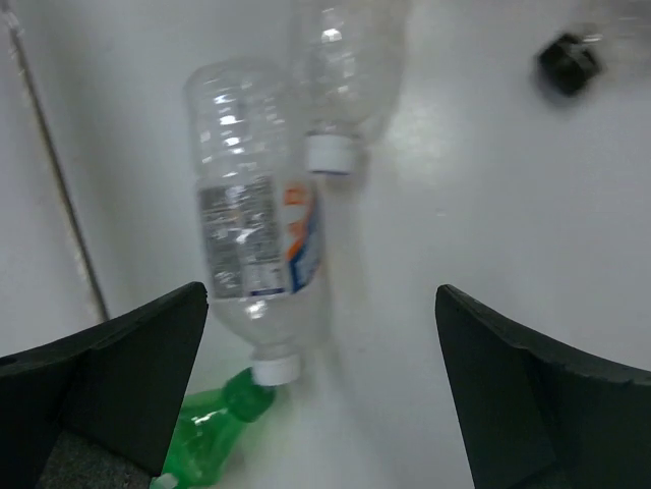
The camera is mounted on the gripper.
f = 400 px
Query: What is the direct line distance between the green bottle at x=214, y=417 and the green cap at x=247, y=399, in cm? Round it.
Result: 3
